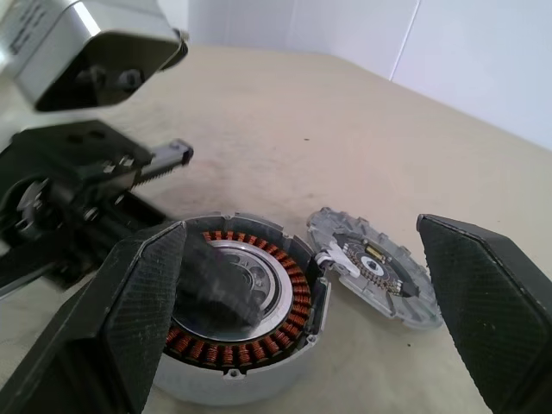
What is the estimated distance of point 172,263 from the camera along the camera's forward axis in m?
0.089

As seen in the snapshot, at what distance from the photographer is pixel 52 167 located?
0.373 feet

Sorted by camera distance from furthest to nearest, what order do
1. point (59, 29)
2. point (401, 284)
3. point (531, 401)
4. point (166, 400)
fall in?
1. point (401, 284)
2. point (166, 400)
3. point (59, 29)
4. point (531, 401)

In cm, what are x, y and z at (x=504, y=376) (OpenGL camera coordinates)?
(4.5, -3.2, -6.5)

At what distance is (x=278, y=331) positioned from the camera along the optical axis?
13.7cm

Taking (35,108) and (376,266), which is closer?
(35,108)

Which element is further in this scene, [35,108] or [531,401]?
[35,108]

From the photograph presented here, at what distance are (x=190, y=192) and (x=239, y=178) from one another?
4.7cm

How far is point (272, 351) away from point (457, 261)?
0.078 metres

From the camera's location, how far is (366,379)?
155mm

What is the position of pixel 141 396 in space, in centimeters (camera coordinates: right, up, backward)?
(-2.6, -3.9, -7.0)

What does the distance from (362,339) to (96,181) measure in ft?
0.466

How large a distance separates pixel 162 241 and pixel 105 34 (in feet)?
0.201

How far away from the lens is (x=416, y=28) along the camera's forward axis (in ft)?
2.216

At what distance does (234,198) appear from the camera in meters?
0.268

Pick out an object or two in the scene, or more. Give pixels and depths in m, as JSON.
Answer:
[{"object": "lid", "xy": [375, 279], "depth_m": 0.181}, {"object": "motor housing", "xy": [233, 389], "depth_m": 0.123}]

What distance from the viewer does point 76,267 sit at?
12.9 cm

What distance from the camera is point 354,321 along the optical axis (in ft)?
0.597
